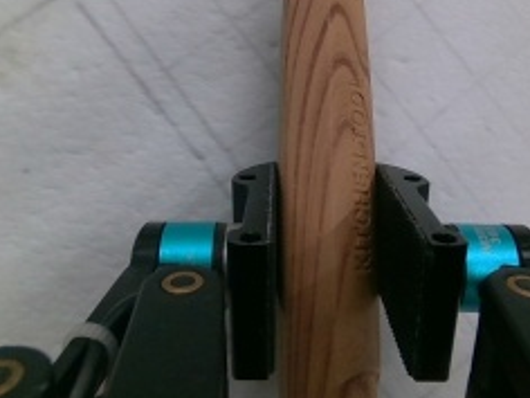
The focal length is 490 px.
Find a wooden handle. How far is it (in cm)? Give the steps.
Position in the image: (326, 163)
Opposite edges: (281, 182), (371, 182)
Size in pixels = 371 - 281 = 90 px
True size ≈ 1.6 cm
Distance from the camera = focal length · true size / size in pixels = 490 · 1.6 / 90 = 8.7 cm
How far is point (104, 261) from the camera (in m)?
0.11
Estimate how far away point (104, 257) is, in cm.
10.6
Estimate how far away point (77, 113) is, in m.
0.11
